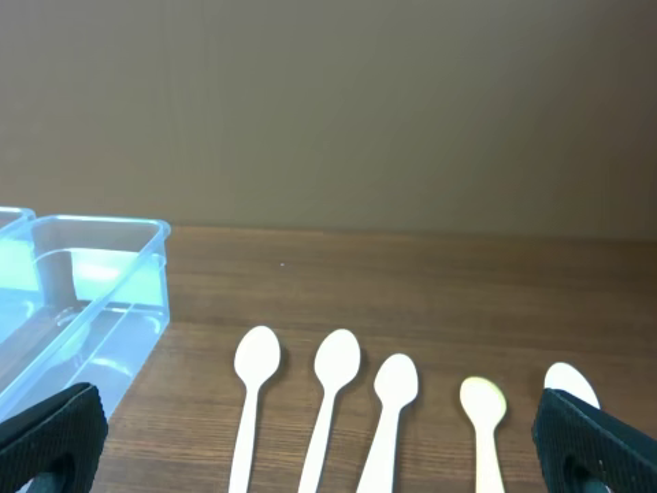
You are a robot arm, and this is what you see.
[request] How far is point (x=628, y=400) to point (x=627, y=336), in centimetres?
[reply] 9.9
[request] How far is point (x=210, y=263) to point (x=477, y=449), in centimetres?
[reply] 35.9
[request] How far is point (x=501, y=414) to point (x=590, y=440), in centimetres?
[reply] 28.1
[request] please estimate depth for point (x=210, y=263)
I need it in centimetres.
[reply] 53.9
